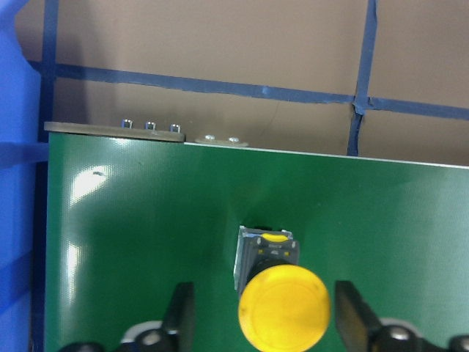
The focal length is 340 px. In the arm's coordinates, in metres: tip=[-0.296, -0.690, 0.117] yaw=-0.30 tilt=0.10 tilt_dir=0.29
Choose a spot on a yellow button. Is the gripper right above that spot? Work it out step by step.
Yellow button: at (283, 311)
Where the gripper would land: (262, 299)
Offset right in the image ≈ 0.008 m
Offset up in the image ≈ -0.002 m
Image right, in the arm's axes = (cos(yaw), sin(yaw)) = (cos(-0.30), sin(-0.30)) = (0.955, -0.296)
Image up, in the arm's axes = (-sin(yaw), cos(yaw)) = (0.296, 0.955)
Move = offset right * image right + offset up * image up = 0.008 * (0.955, -0.296) + (-0.002) * (0.296, 0.955) = (0.007, -0.004) m
Goal = tip + move = (-0.296, -0.690) + (0.007, -0.004) = (-0.289, -0.694) m
Length of the move = sqrt(0.007^2 + (-0.004)^2) = 0.008 m
Lined up (within 0.02 m)? 0.008 < 0.02, so yes
